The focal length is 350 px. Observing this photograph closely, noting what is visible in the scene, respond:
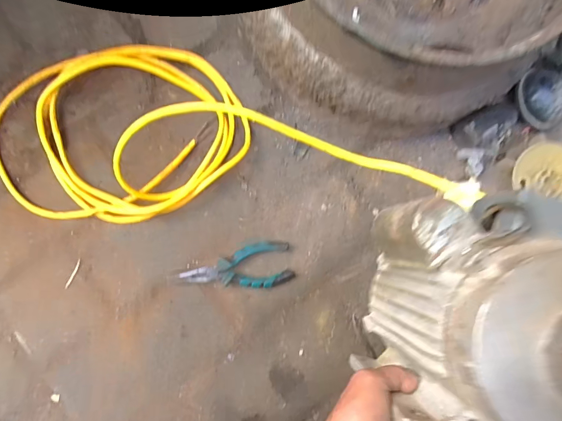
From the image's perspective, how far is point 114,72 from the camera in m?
0.475

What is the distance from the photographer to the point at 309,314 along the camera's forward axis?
0.483 m

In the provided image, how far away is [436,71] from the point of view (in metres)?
0.398

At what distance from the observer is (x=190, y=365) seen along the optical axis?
45.8 centimetres

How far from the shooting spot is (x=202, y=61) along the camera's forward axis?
0.492 meters

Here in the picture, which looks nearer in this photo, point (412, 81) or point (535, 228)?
point (535, 228)

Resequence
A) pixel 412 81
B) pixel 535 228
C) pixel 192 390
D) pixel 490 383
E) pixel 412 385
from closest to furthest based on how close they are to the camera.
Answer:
pixel 490 383, pixel 535 228, pixel 412 385, pixel 412 81, pixel 192 390

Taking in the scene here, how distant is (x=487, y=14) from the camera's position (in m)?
0.437

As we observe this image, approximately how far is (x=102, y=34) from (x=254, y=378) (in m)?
0.527

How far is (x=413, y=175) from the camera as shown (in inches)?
16.06

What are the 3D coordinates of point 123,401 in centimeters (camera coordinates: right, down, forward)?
(-20.7, 25.0, 44.6)

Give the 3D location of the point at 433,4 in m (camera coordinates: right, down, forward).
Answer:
(0.182, -0.248, 0.439)

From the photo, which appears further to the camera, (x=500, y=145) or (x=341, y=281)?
(x=500, y=145)

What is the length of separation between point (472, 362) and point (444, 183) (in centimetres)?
21.6

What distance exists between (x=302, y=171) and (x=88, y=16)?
37.7 centimetres

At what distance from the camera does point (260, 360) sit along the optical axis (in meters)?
0.469

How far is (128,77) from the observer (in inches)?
18.83

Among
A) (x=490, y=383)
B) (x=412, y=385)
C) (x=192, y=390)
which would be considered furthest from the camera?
(x=192, y=390)

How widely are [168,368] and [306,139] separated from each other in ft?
1.125

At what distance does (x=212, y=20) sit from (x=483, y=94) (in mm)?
387

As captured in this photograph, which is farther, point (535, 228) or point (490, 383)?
point (535, 228)

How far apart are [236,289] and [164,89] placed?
0.298m

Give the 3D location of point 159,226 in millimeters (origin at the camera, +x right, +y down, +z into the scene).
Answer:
(-166, 22, 468)
